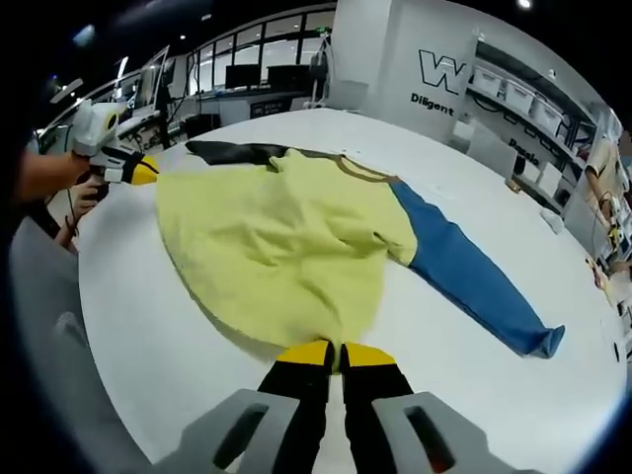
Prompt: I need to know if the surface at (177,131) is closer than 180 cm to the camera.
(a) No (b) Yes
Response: a

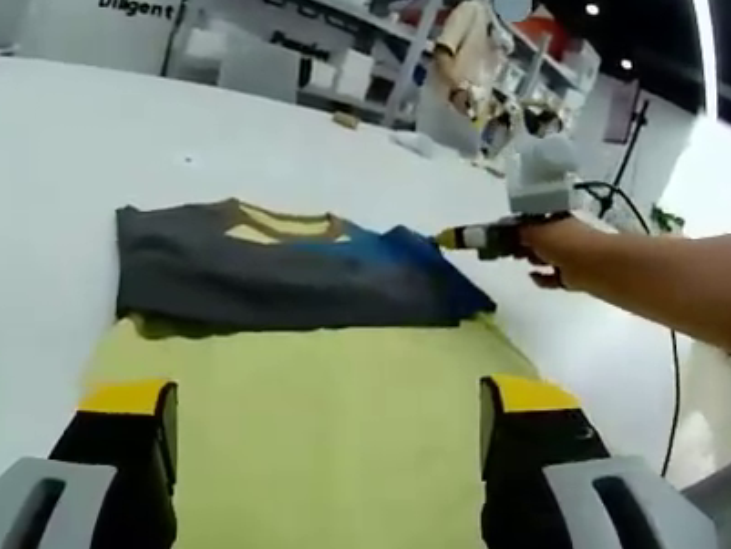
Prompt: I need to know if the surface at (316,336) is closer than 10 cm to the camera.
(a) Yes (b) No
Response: b

